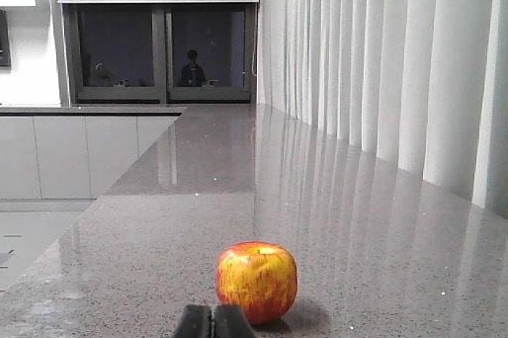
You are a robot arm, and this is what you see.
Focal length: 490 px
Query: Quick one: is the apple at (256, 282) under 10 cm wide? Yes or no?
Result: Yes
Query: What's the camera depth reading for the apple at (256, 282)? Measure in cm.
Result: That's 39.7 cm.
